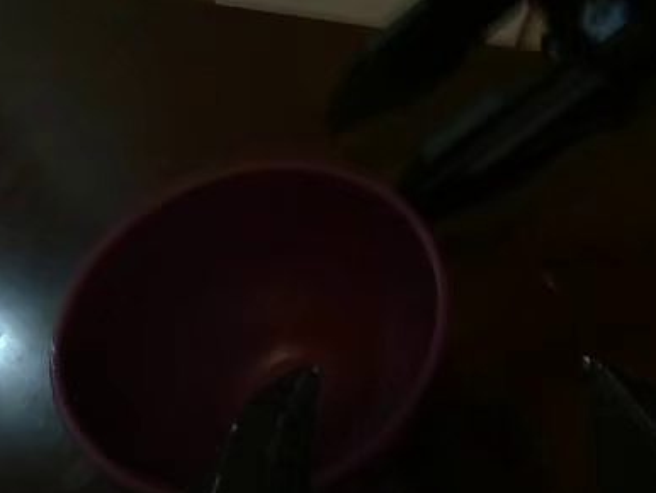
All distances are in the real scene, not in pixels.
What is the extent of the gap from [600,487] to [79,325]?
139mm

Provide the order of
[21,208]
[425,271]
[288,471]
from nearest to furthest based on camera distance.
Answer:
[288,471] < [425,271] < [21,208]

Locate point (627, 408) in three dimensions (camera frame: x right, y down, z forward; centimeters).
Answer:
(4.0, 2.1, 8.7)

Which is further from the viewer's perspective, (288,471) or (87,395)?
(87,395)

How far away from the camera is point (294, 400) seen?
0.092m

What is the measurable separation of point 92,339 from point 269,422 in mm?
117

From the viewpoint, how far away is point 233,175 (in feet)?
0.652

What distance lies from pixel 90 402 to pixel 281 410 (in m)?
0.103

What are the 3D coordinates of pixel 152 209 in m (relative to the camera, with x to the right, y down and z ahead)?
(-0.048, -0.010, 0.195)

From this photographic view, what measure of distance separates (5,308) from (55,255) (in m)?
0.027

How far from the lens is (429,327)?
0.547 feet

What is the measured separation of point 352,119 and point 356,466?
139 mm

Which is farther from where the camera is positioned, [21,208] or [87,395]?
[21,208]

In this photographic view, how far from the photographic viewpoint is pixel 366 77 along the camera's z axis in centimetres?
23.6

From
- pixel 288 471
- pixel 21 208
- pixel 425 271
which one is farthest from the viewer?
pixel 21 208

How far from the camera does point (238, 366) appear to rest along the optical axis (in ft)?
0.709

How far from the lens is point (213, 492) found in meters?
0.075

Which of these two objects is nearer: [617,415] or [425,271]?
[617,415]

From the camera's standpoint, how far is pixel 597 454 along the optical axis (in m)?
0.097

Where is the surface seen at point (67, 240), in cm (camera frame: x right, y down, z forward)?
(-10.4, -0.2, 28.4)

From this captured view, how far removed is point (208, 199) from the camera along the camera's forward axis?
201 mm

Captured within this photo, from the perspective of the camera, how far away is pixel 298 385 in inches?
3.81

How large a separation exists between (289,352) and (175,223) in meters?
0.054
